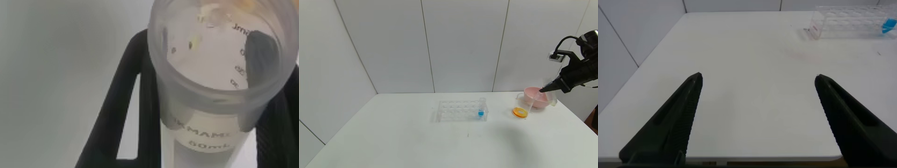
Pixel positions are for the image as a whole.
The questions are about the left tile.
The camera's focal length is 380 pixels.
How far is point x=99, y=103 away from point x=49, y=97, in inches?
approx. 1.7 inches
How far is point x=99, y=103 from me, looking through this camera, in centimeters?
approx. 33.1 centimeters
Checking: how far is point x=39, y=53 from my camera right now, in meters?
approx. 0.329 meters
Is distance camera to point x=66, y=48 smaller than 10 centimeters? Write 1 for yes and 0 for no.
0
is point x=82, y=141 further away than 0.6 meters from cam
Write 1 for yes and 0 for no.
0
